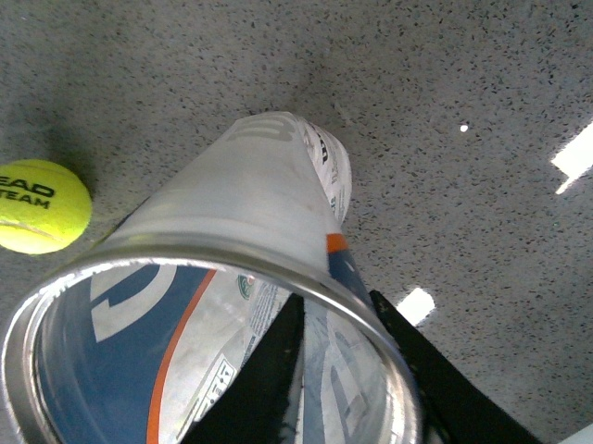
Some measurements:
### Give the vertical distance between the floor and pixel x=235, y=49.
0 millimeters

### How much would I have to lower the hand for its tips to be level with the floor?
169 millimeters

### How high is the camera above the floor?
258 millimeters

